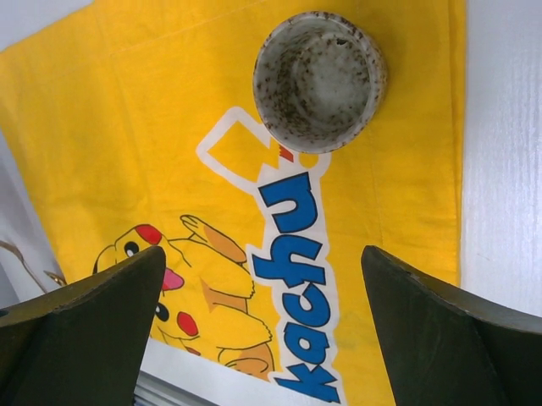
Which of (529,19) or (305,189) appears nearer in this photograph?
(529,19)

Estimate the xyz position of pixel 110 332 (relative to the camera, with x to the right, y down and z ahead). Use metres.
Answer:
(-0.047, 0.038, 0.097)

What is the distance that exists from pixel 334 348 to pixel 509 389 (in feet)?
0.804

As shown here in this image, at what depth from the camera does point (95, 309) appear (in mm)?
88

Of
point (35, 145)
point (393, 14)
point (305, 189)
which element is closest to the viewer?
point (393, 14)

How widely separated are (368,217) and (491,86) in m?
0.102

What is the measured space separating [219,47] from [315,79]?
78 mm

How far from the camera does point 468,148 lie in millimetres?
182

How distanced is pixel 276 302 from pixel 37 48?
0.356 meters

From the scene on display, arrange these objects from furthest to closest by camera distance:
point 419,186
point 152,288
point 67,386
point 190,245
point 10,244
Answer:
point 10,244, point 190,245, point 419,186, point 152,288, point 67,386

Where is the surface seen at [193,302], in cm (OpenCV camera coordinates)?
(-8.6, 10.8, 36.9)

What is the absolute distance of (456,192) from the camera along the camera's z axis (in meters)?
0.193

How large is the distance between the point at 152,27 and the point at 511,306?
318 mm

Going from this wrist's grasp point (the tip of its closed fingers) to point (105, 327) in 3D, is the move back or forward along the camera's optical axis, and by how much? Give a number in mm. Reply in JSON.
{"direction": "back", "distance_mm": 55}

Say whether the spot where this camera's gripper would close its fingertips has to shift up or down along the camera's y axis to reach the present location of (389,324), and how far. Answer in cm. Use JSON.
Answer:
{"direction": "down", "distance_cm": 2.2}

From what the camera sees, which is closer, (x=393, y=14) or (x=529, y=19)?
(x=529, y=19)

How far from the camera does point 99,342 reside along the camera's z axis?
0.091 metres

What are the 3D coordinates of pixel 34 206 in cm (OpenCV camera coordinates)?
(-35.0, 0.1, 48.6)

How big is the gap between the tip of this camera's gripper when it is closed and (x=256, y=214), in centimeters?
12.7

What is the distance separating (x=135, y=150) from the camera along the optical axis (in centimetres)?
32.2

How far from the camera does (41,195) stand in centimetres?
46.0

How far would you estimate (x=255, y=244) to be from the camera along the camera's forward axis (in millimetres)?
287

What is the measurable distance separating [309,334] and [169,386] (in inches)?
12.54

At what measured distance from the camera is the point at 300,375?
1.073ft

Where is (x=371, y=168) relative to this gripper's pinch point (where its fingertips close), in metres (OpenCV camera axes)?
(0.068, -0.044, 0.064)

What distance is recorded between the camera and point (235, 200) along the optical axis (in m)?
0.281
